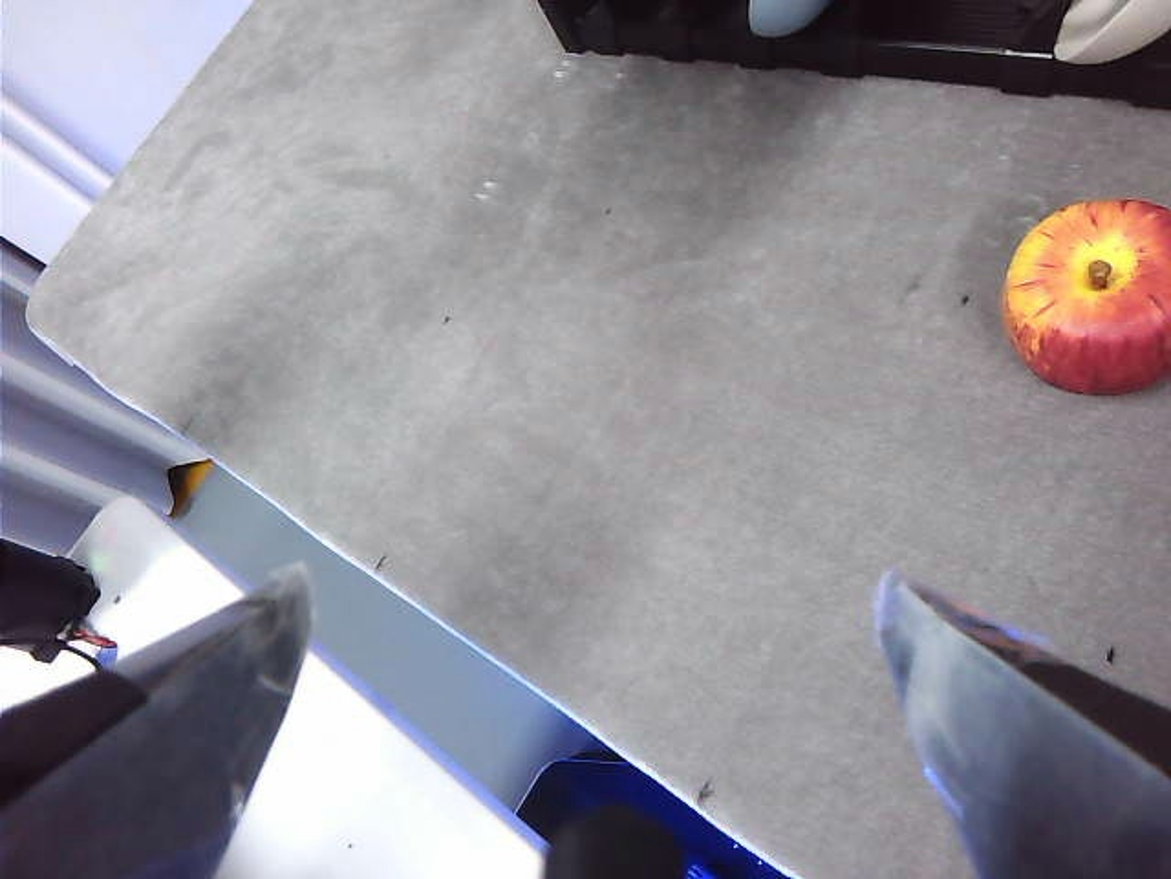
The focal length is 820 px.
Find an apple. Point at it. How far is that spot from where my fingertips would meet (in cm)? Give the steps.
Where the fingertips would meet: pixel (599, 595), depth ≈ 13.4 cm
Apple: pixel (1093, 299), depth ≈ 29.8 cm
Ahead = object depth − fingertip depth = 29.8 − 13.4 = 16.4 cm
Right of the fingertips ≈ 17.7 cm
Down from the fingertips ≈ -7.5 cm
Total distance = √(ahead² + right² + down²) = √(16.4² + 17.7² + (-7.5)²) = 25.3 cm
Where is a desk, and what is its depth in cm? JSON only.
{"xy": [604, 350], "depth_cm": 46.1}
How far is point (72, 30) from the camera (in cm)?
117.1
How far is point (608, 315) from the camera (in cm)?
47.1
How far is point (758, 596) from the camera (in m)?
0.366
